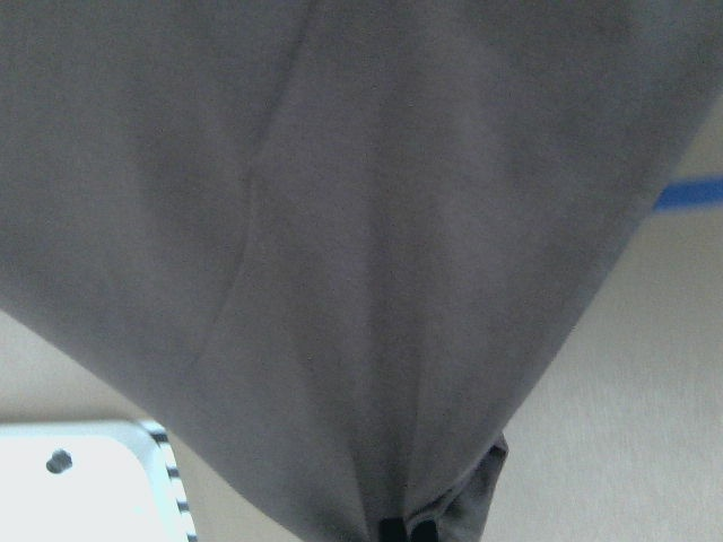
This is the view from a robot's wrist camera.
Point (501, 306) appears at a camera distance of 7.2 in.
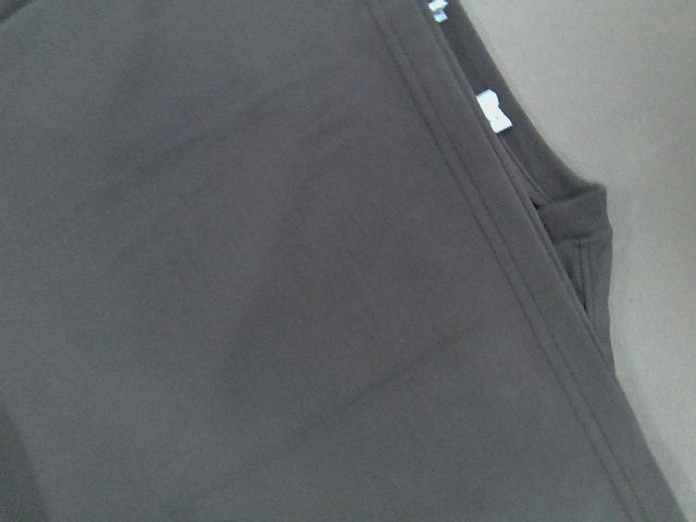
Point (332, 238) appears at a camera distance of 9.5 in.
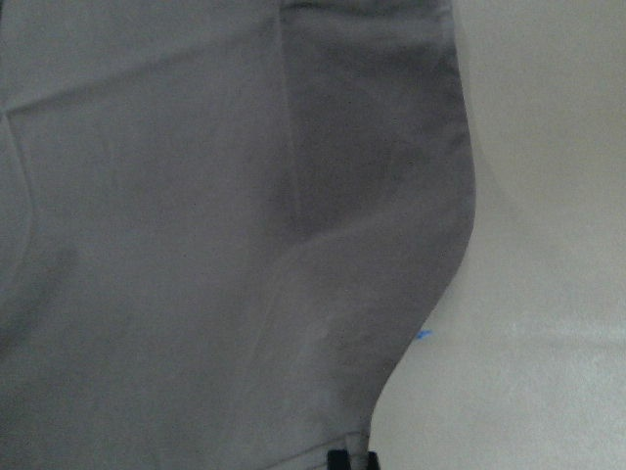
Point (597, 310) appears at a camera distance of 10.5 in.
